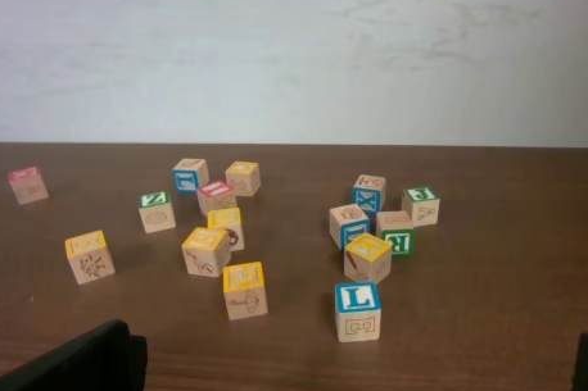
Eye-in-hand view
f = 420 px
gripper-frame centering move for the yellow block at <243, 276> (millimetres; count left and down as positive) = (76, 125)
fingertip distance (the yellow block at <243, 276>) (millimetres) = 248
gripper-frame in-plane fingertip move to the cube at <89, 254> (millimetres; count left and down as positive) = (221, 129)
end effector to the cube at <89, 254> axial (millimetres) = 236
